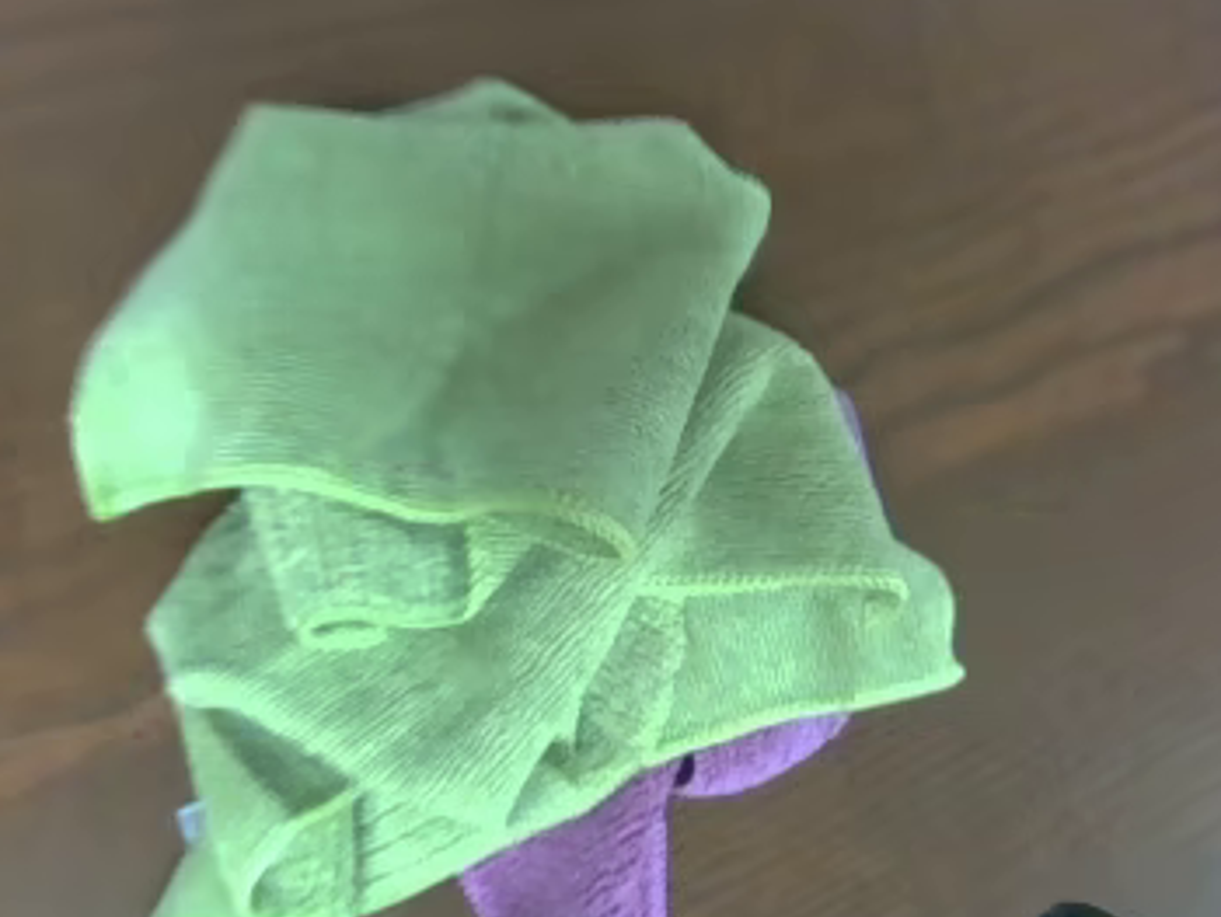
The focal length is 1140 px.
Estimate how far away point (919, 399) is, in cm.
36.0
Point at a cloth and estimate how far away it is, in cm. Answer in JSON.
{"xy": [552, 570], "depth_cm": 27.0}
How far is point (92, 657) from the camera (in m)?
0.328
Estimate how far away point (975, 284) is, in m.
0.369
